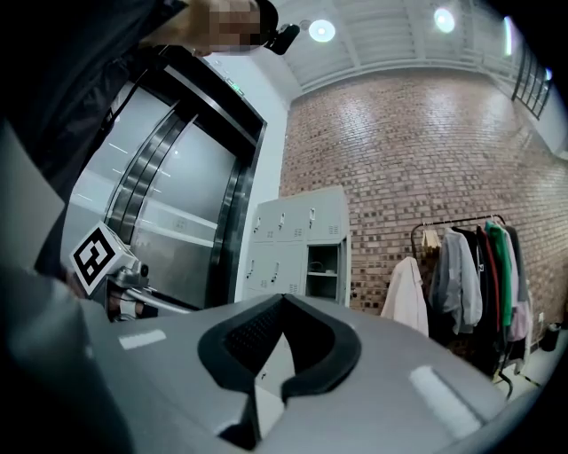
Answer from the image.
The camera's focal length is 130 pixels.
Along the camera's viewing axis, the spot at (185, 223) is 102.4 centimeters out.
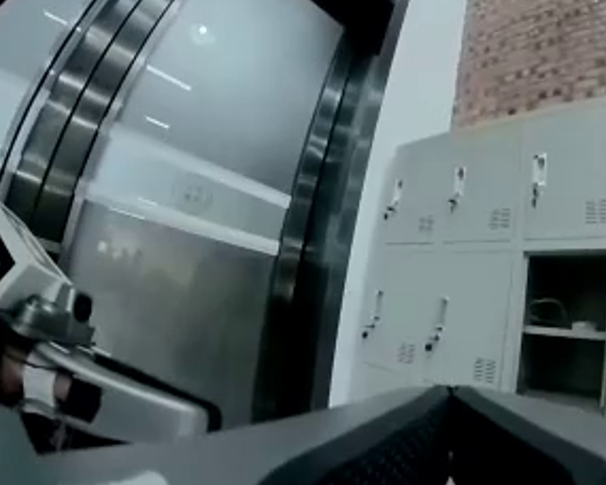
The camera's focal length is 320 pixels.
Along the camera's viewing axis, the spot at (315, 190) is 139.6 centimeters out.
